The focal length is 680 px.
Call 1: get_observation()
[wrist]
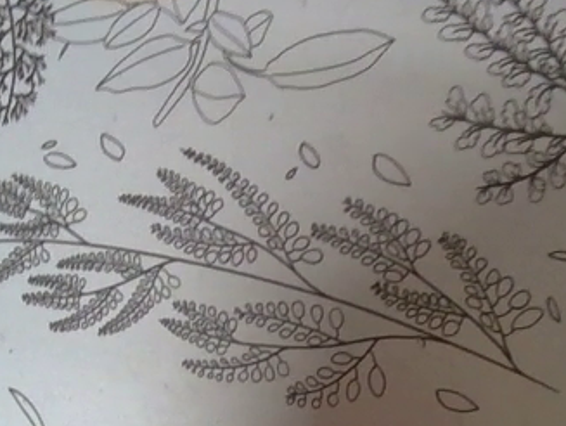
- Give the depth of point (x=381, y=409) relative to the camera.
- 104 millimetres
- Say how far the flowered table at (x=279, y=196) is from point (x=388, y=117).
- 21 millimetres
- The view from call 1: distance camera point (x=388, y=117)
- 106 millimetres
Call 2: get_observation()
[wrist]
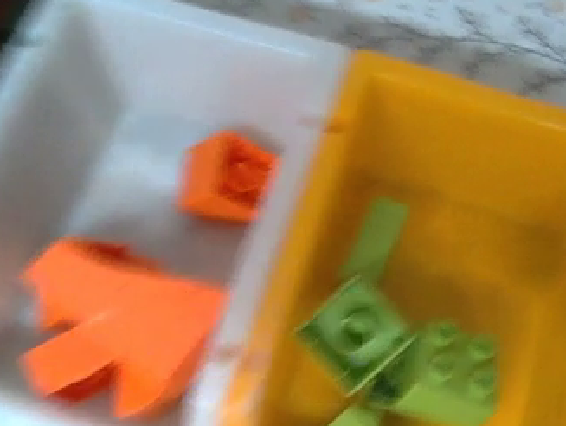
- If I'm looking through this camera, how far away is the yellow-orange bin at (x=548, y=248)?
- 301 millimetres
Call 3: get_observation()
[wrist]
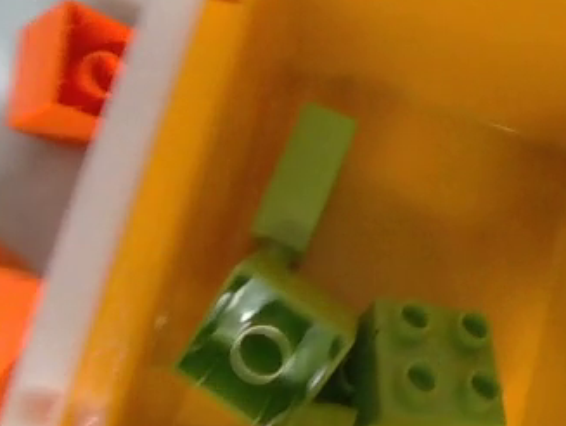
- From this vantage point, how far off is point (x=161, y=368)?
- 144 millimetres
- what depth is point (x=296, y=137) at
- 179 millimetres
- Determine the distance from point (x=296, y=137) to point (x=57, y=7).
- 75 millimetres
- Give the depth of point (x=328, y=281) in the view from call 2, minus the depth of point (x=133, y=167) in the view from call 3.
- 136 millimetres
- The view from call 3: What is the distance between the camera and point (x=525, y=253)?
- 205 millimetres
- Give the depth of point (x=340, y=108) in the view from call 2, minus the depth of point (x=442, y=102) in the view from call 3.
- 36 millimetres
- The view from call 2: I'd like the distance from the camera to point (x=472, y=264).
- 300 millimetres
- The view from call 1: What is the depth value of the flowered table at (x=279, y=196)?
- 110 millimetres
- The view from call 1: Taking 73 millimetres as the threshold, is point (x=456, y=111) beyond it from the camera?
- yes
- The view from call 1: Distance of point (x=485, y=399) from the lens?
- 100 millimetres
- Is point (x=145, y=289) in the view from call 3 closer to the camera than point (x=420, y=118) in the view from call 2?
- yes
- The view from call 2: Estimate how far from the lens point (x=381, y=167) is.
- 303 millimetres
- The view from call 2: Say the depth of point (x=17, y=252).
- 281 millimetres
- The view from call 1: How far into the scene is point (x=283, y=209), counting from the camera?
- 110 millimetres
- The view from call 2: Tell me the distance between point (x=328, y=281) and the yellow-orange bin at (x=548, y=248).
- 109 millimetres
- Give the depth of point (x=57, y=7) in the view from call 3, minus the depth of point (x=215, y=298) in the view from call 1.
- 79 millimetres
